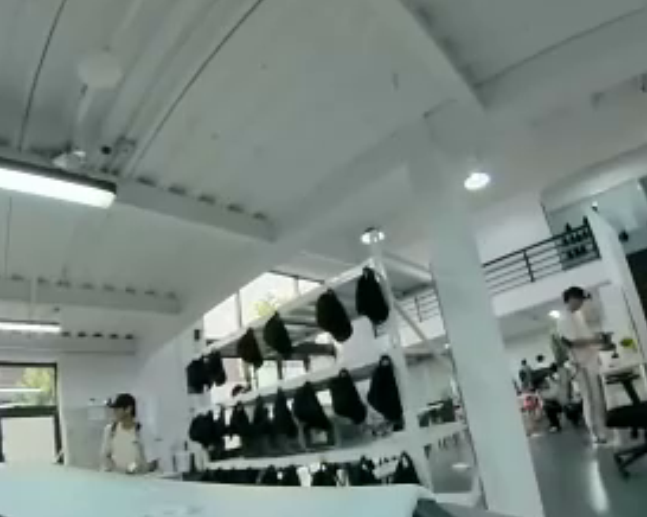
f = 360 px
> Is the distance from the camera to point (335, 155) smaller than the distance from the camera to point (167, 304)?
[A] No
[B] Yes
B
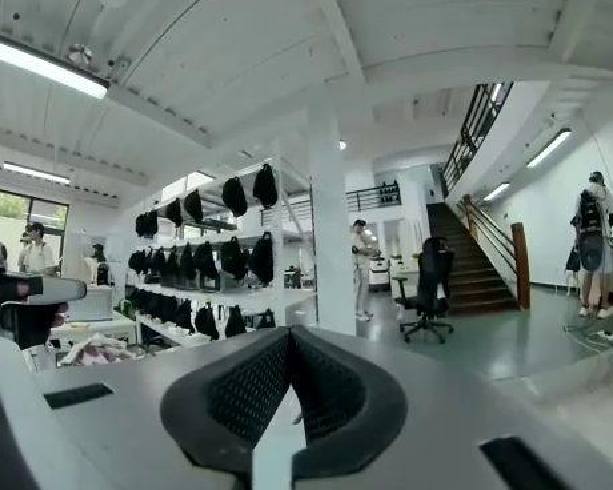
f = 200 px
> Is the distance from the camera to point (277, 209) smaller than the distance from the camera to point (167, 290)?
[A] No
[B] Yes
B
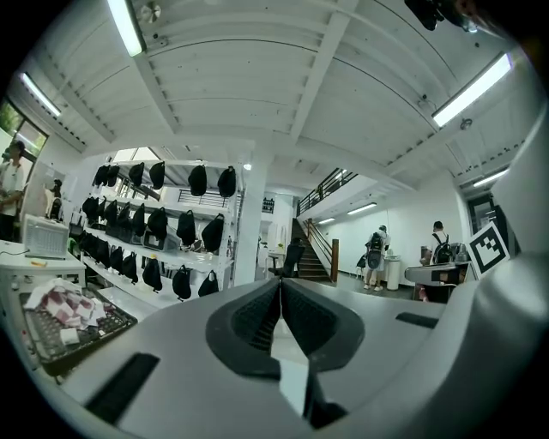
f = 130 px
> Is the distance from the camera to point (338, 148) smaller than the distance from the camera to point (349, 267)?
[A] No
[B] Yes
B
